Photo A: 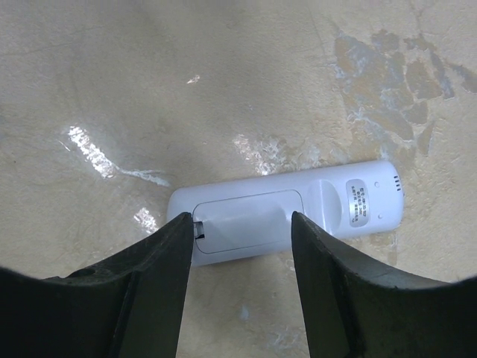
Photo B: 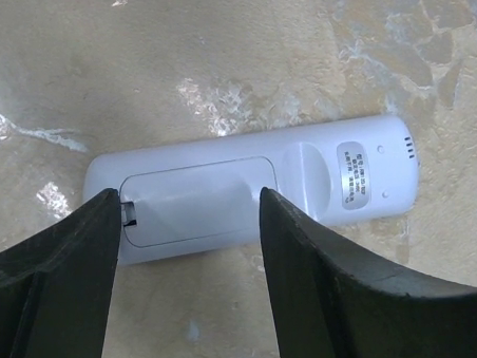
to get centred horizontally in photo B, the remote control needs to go left.
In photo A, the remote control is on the right.
